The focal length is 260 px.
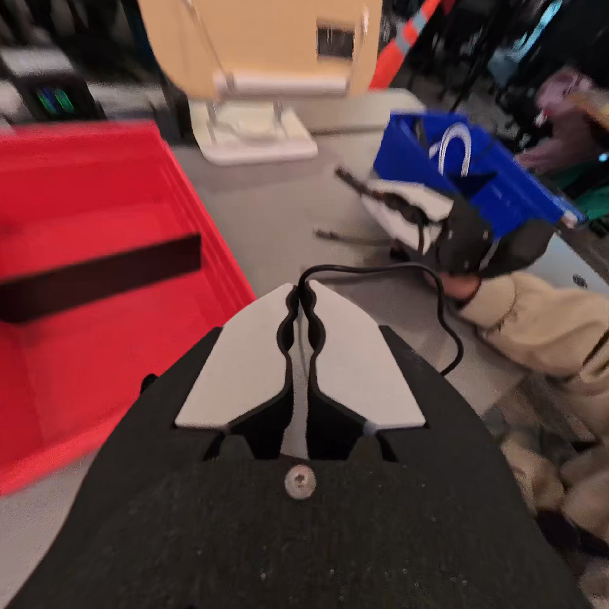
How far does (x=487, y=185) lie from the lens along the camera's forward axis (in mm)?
524

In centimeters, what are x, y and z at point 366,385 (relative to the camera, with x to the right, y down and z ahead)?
(1.8, 2.3, 7.3)

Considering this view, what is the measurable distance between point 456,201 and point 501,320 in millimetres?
184

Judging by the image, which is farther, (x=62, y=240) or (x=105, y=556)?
(x=62, y=240)

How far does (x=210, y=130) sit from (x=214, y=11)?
0.603 ft

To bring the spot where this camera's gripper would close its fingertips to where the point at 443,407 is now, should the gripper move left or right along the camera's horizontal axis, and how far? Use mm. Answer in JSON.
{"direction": "right", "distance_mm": 38}

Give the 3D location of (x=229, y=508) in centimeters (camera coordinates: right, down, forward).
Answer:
(-1.3, 3.6, 4.5)

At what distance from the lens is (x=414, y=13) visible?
11.634 ft

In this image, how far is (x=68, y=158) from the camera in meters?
0.27

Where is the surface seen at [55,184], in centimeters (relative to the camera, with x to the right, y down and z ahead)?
(-27.7, -13.3, 28.4)

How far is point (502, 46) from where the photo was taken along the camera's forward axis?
262.0 cm

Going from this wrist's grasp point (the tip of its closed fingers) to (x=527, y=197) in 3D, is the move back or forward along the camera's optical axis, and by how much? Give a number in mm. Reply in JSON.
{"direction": "forward", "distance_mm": 332}

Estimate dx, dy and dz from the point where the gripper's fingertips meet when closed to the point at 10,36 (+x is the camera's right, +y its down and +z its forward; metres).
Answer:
(-1.677, -1.517, 1.315)

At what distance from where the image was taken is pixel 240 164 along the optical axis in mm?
448

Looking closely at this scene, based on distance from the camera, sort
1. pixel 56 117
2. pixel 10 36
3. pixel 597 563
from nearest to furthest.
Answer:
pixel 597 563 → pixel 56 117 → pixel 10 36

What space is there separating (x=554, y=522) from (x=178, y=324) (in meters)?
0.42

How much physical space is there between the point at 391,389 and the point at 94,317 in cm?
32.2

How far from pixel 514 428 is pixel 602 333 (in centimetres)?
19.0

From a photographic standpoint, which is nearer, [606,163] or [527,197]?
[527,197]

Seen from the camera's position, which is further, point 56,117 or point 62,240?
point 56,117

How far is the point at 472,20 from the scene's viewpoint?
2114 mm

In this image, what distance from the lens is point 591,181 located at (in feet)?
4.22

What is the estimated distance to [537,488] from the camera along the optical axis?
32.3 cm

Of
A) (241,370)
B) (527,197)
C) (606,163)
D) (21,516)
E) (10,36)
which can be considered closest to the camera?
(241,370)

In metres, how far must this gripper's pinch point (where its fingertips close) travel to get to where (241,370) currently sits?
0.07

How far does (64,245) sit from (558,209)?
740 mm

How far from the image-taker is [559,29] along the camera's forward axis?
1501 mm
